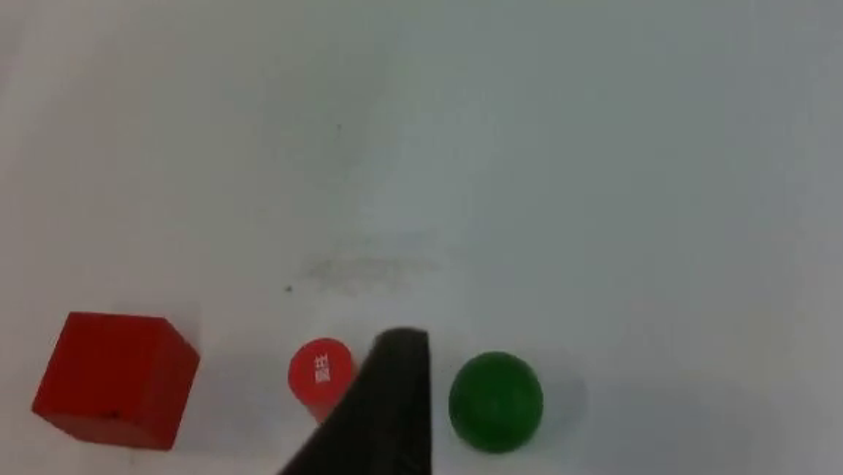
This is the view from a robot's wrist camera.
Prompt: What's the grasp width for the cube?
Response: approximately 7 cm

Prompt: Estimate how far from the lens the ball is.
Response: approximately 39 cm

Prompt: For the log: distance between the cube at pixel (114, 377) and the ball at pixel (497, 402)?
Response: approximately 17 cm

